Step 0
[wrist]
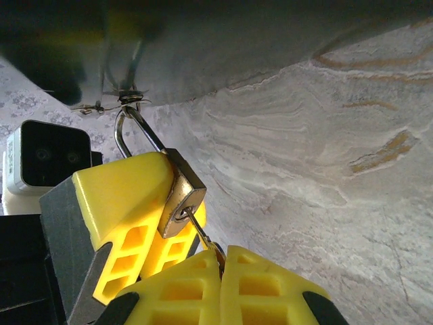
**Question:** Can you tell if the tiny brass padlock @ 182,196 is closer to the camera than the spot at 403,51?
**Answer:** nope

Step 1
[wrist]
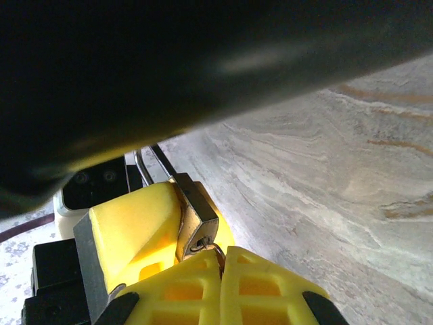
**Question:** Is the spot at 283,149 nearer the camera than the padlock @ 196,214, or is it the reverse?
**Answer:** padlock @ 196,214

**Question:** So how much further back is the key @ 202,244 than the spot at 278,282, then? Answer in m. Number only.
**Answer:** 0.033

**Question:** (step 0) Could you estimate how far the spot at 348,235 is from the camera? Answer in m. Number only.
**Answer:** 0.102

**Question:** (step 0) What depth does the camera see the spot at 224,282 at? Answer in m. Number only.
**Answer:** 0.068

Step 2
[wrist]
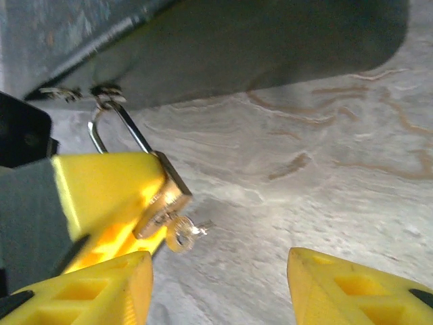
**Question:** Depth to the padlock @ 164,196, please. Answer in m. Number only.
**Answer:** 0.106

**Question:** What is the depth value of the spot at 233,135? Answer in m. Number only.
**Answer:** 0.150

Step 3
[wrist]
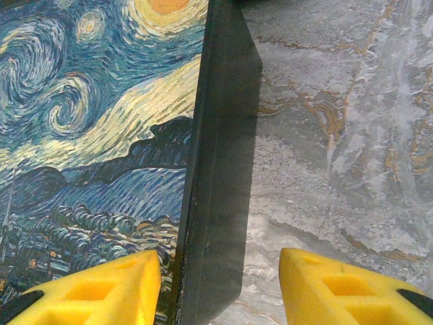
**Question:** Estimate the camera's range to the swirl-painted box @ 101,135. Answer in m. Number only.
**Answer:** 0.116

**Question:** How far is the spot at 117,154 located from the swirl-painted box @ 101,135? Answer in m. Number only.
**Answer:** 0.014

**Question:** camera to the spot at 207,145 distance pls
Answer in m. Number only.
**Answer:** 0.107

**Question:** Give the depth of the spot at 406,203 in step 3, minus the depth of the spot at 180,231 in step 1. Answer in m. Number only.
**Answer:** 0.041

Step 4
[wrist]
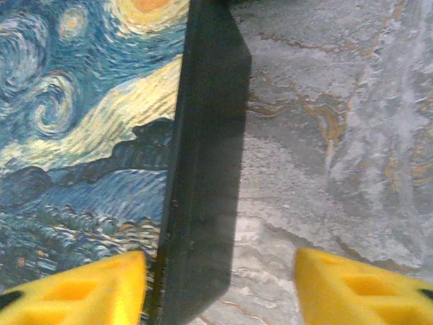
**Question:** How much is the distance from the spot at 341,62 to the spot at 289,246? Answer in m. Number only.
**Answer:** 0.117

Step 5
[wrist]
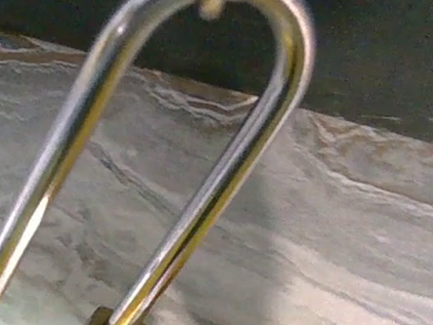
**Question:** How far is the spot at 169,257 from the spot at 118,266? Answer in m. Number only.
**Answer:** 0.030

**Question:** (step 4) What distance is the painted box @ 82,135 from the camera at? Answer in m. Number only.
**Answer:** 0.116

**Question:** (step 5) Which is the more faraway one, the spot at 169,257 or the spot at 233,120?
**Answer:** spot at 233,120

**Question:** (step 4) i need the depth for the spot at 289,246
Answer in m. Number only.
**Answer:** 0.157

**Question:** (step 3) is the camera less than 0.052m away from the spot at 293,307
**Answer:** nope

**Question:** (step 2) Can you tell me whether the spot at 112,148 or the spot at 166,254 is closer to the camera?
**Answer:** spot at 166,254

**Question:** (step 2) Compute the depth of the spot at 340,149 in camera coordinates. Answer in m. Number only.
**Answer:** 0.108

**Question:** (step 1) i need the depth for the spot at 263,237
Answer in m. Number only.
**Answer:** 0.192

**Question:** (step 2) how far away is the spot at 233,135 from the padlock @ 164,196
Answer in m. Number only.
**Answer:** 0.061

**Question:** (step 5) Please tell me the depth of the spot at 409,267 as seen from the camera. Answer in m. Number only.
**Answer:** 0.102

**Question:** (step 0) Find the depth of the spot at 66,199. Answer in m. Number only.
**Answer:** 0.108

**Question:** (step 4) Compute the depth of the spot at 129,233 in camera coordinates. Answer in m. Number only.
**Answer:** 0.098

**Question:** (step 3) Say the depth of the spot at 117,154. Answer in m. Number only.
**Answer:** 0.110

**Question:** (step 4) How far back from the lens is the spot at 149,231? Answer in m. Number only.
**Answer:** 0.094

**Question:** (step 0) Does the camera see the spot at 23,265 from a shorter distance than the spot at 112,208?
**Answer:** nope

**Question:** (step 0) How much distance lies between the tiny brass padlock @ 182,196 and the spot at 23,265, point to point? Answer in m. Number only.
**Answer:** 0.084

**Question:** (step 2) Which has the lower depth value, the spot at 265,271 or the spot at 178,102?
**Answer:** spot at 265,271

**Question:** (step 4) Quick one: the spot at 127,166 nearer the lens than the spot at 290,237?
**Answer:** yep

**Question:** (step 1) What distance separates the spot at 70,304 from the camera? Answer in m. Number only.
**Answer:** 0.126

